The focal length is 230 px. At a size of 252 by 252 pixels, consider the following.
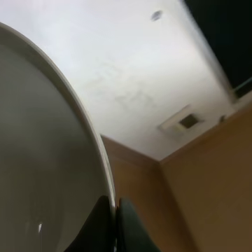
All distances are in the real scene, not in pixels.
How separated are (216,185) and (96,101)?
0.548m

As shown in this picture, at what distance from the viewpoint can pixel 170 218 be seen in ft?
2.493

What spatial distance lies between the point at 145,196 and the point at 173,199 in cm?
21.1

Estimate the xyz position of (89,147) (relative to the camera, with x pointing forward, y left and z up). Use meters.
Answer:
(0.109, 0.018, -0.010)

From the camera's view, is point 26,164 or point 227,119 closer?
point 26,164

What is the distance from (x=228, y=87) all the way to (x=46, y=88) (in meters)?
0.755

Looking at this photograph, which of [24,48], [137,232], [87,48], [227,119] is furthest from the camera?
[227,119]

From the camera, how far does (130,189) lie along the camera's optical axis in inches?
26.19

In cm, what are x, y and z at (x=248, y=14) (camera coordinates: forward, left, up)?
(59.2, -31.0, 28.5)

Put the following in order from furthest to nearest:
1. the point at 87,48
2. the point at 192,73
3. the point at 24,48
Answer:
the point at 192,73 → the point at 87,48 → the point at 24,48

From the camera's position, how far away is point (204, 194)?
850 millimetres

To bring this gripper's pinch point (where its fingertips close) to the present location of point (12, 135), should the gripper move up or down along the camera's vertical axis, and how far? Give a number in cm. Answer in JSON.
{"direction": "up", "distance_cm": 2.9}

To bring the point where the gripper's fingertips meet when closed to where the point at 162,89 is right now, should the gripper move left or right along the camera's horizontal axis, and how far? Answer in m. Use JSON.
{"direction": "right", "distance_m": 0.109}

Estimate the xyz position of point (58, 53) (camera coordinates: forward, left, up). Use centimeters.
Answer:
(46.0, 14.0, 14.9)

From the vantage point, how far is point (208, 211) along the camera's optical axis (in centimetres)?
82.1

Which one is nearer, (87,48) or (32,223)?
(32,223)

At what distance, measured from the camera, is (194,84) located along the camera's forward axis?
68.6 cm

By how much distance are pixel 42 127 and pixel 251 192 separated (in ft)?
2.722

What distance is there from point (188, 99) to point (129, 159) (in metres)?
0.278

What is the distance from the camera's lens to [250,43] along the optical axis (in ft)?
2.196

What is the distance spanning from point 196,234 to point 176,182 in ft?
0.647

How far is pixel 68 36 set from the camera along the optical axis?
1.443ft

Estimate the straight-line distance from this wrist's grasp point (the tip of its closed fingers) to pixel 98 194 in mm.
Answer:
16

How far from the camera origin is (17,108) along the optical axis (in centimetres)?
12.2

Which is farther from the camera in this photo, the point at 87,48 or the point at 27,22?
the point at 87,48

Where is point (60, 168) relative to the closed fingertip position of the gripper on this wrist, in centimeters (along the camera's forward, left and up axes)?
(2.4, 2.9, 1.2)

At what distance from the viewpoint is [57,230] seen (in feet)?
0.396
